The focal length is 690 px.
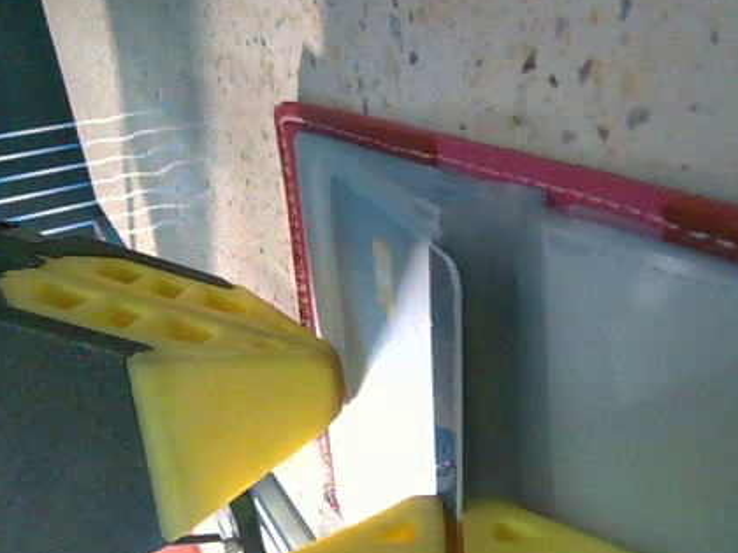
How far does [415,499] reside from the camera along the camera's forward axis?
0.087m

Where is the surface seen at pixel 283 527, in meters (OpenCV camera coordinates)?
(-0.036, 0.107, 0.296)

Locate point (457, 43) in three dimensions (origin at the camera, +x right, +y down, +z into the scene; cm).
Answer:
(1.2, -3.1, 9.0)

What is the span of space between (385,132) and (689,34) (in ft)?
0.195

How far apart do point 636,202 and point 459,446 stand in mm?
38

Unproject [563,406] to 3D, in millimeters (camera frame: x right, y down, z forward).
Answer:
(23, 15, 78)

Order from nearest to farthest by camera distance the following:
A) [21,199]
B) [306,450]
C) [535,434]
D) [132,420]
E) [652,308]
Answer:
[652,308] → [535,434] → [132,420] → [306,450] → [21,199]

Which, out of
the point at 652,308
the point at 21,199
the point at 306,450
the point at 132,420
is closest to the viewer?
the point at 652,308

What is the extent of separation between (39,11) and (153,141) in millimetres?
390

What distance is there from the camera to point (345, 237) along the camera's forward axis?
0.410 ft

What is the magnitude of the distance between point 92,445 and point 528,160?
0.086 m

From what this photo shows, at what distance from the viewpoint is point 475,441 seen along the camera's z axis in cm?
8.8

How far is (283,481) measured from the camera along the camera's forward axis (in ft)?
0.871

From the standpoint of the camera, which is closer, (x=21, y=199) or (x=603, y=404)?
(x=603, y=404)

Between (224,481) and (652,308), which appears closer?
(652,308)

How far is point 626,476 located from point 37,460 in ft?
0.320

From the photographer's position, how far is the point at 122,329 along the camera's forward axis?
5.00 inches

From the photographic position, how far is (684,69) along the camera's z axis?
0.198 ft

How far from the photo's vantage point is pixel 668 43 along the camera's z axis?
0.200 ft

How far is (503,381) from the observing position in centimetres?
8.5

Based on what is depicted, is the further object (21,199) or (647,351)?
(21,199)

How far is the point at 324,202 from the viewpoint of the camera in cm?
13.2
